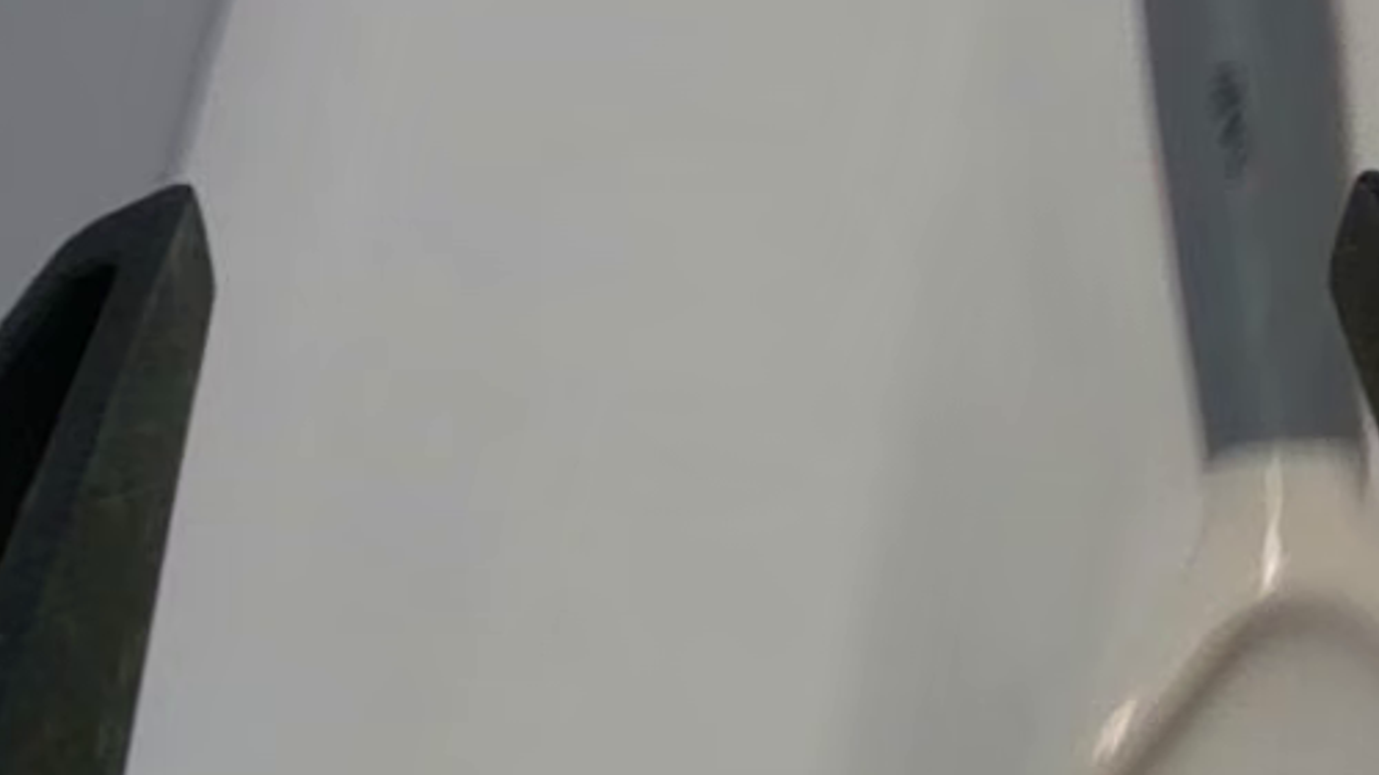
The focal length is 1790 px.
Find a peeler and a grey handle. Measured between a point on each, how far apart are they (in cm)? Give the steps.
Peeler: pixel (1297, 569), depth ≈ 22.1 cm
Grey handle: pixel (1236, 4), depth ≈ 23.4 cm
Offset in the image plane ≈ 7.3 cm
Depth offset = 23.4 - 22.1 = 1.3 cm
Total distance = sqrt(offset in the image plane^2 + depth offset^2) = sqrt(7.3^2 + 1.3^2) = 7.4 cm
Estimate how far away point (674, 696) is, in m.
0.252
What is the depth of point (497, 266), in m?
0.288
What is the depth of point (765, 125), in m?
0.275
